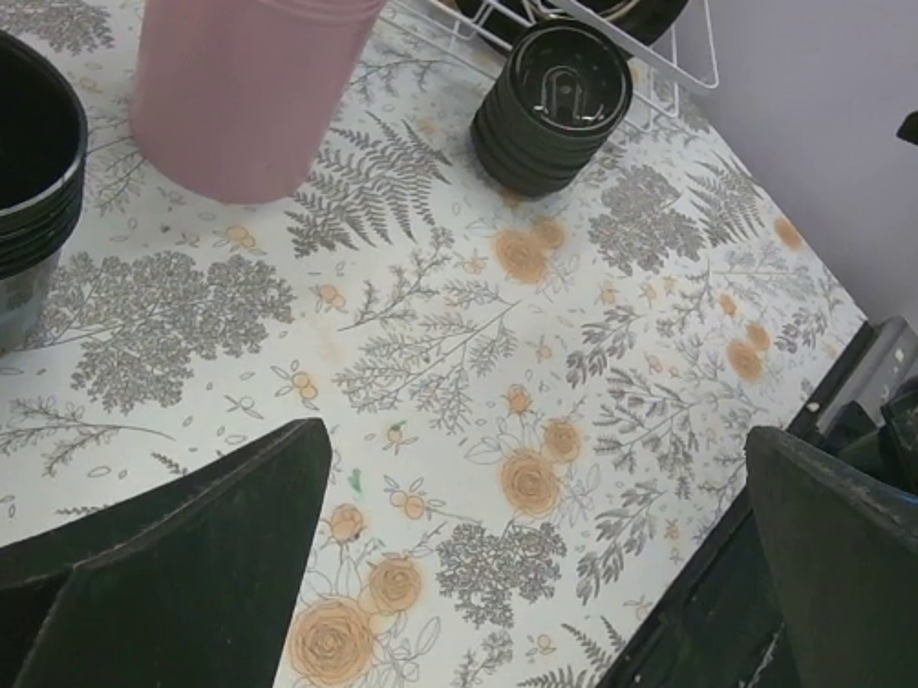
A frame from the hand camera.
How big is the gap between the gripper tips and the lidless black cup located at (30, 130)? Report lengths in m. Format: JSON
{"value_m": 0.242}
